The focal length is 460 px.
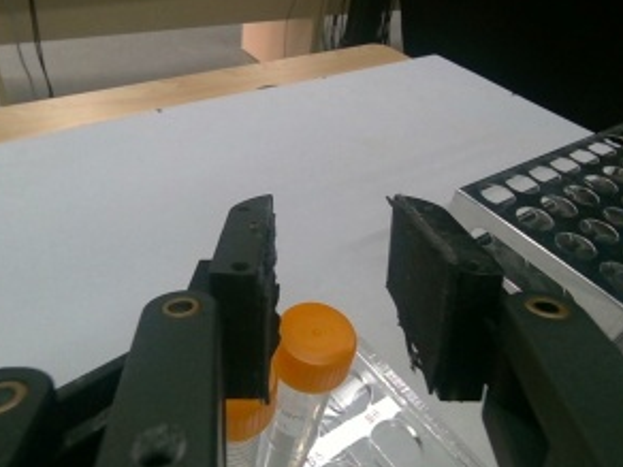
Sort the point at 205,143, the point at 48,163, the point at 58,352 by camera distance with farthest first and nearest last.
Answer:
the point at 205,143 > the point at 48,163 > the point at 58,352

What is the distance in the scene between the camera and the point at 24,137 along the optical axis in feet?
1.273

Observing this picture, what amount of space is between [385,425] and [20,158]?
33.2 centimetres

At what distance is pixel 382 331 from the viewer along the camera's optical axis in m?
0.269

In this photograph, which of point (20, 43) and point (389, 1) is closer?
point (20, 43)

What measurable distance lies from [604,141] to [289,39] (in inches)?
66.39

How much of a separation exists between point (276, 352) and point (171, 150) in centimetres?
30.7

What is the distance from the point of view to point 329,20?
5.875ft

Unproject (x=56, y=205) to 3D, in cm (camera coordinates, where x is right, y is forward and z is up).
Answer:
(-17.5, 30.6, 1.9)

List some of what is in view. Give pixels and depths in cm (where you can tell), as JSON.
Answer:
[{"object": "orange-capped tube", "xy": [310, 369], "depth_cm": 10.3}, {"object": "clear plastic rack", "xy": [389, 444]}]

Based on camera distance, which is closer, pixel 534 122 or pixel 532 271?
pixel 532 271

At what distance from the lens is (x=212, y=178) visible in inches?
13.95

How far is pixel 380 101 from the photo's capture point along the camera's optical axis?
500 mm

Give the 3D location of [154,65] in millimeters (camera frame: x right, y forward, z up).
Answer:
(-702, 2013, 754)

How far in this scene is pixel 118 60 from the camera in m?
2.002

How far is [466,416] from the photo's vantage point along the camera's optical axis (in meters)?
0.236

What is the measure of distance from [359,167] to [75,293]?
0.792 feet

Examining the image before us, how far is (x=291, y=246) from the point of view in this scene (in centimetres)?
31.1
